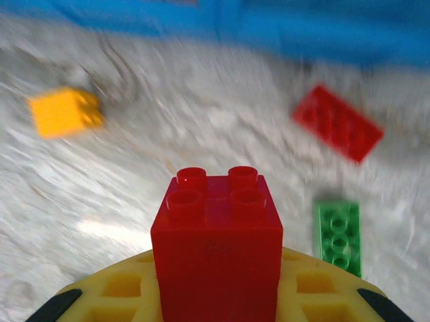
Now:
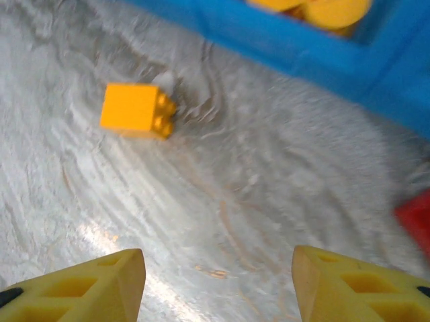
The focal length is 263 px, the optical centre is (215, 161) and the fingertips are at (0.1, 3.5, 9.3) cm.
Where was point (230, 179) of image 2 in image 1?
[166, 139]
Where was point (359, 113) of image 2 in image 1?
[243, 50]
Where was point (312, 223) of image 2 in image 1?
[237, 149]
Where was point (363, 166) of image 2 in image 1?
[258, 91]
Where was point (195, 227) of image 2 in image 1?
[153, 184]
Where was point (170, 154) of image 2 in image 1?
[111, 138]
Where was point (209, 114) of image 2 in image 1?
[129, 94]
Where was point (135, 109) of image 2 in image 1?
[63, 114]
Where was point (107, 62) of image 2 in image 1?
[20, 79]
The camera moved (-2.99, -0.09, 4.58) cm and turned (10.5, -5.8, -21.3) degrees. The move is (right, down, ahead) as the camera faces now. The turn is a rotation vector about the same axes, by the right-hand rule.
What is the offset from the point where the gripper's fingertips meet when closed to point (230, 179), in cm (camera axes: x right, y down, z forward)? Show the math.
Match in image 1: (166, 139)
Lens distortion: small
Without the rotation = (166, 139) rotated by (-10.5, 5.8, 21.3) degrees = (195, 175)
Shift in x = 195 − 230 = -35 px
Pixels from centre = 195 − 215 = -20 px
Depth = (focal length × move right − pixels from centre × move ahead) ÷ shift = (263 × (-2.99) − (-20) × 4.58) ÷ (-35) = (-786.37 − (-91.6)) ÷ (-35) = -694.77 ÷ (-35) = 19.9 cm
Right of the camera = (x − centre x) × depth ÷ focal length = (230 − 215) × 19.9 ÷ 263 = 1.1 cm
Down from the camera = (y − centre y) × depth ÷ focal length = (179 − 161) × 19.9 ÷ 263 = 1.4 cm
Offset = (right, down, depth) − fingertips = (1.1, 1.4, 19.9) − (0.1, 3.5, 9.3) = (1.0, -2.1, 10.6) cm
If I closed now, would that point be between the fingertips? no
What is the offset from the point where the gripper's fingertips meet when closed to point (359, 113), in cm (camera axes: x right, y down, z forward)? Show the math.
Match in image 1: (243, 50)
Lens distortion: small
Without the rotation = (243, 50) rotated by (-10.5, 5.8, 21.3) degrees = (296, 122)
Shift in x = 296 − 359 = -63 px
Pixels from centre = 296 − 215 = 81 px
Depth = (focal length × move right − pixels from centre × move ahead) ÷ shift = (263 × (-2.99) − 81 × 4.58) ÷ (-63) = (-786.37 − 370.98) ÷ (-63) = -1157.35 ÷ (-63) = 18.4 cm
Right of the camera = (x − centre x) × depth ÷ focal length = (359 − 215) × 18.4 ÷ 263 = 10.1 cm
Down from the camera = (y − centre y) × depth ÷ focal length = (113 − 161) × 18.4 ÷ 263 = -3.4 cm
Offset = (right, down, depth) − fingertips = (10.1, -3.4, 18.4) − (0.1, 3.5, 9.3) = (10.0, -6.9, 9.1) cm
If I closed now, would that point be between the fingertips? no
